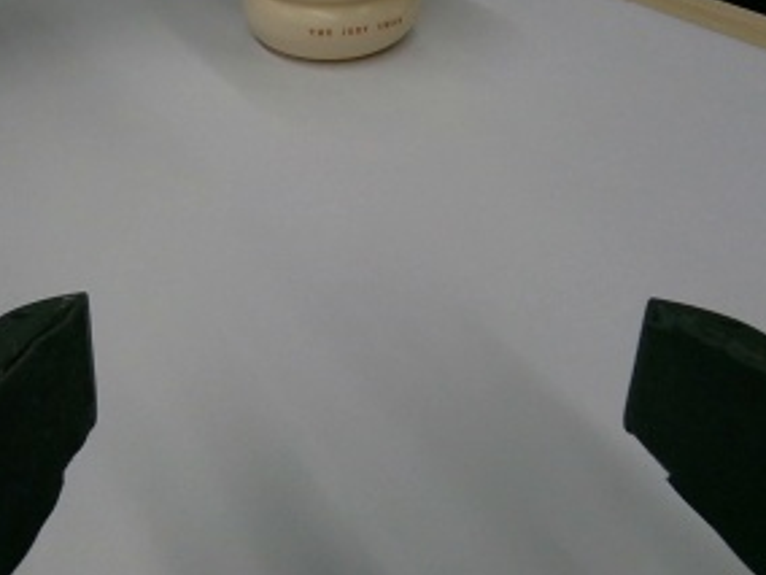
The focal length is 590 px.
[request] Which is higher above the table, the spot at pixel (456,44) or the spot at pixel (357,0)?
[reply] the spot at pixel (357,0)
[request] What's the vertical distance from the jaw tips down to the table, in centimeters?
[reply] 7.8 centimeters
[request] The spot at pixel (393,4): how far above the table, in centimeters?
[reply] 2.7 centimeters
